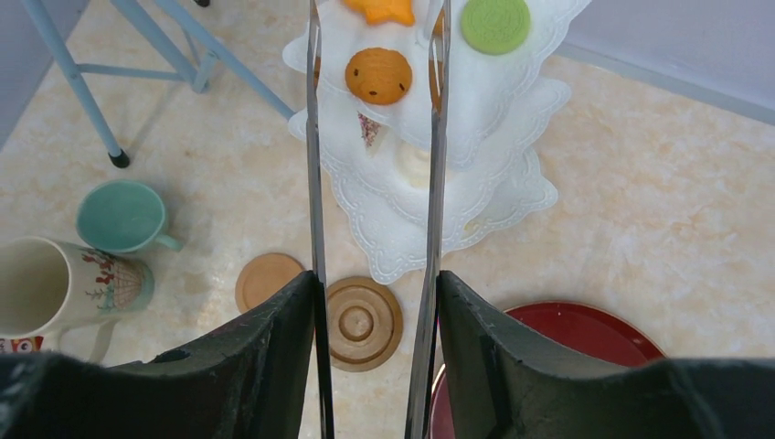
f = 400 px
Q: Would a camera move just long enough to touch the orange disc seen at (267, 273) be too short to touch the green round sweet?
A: no
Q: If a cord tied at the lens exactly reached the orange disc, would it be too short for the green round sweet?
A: no
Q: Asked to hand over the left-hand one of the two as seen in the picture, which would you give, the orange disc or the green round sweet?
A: the orange disc
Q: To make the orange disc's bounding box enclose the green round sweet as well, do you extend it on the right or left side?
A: right
